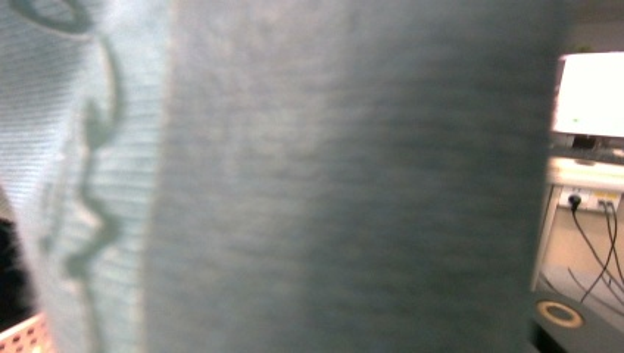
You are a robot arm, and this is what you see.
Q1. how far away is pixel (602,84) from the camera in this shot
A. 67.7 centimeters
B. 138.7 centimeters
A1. B. 138.7 centimeters

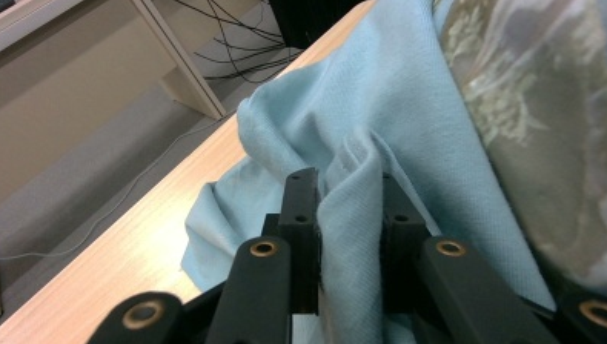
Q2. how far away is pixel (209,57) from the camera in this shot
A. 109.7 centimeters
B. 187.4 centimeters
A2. B. 187.4 centimeters

